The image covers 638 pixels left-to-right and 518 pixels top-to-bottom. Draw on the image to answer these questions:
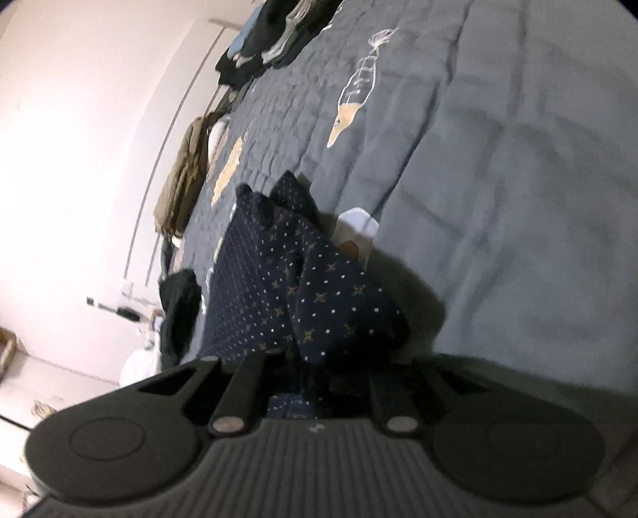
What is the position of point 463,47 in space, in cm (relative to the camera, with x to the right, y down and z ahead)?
(8.8, -13.0, 12.3)

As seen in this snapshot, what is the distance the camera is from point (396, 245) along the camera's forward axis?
5.59 inches

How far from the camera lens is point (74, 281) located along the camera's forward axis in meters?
1.600

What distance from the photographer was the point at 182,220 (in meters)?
1.352

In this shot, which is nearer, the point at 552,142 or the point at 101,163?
the point at 552,142

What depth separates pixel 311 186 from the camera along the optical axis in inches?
9.99

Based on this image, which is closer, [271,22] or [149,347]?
[271,22]

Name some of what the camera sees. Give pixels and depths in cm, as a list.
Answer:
- fish skeleton drawing (359, 83): 22.8 cm
- olive garment (179, 183): 129.3 cm

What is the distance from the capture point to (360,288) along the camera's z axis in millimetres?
122

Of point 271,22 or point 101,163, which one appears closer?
point 271,22

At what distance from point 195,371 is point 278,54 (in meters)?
0.740

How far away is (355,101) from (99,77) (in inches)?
74.71

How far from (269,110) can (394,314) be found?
577 millimetres

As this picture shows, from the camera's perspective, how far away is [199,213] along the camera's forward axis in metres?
1.065

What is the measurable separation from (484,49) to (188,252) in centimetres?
105.4

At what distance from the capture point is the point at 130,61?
3.851 ft

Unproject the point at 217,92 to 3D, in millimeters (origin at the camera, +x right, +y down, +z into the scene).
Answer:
(-557, -993, 1411)

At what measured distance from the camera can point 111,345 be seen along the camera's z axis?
6.251 ft
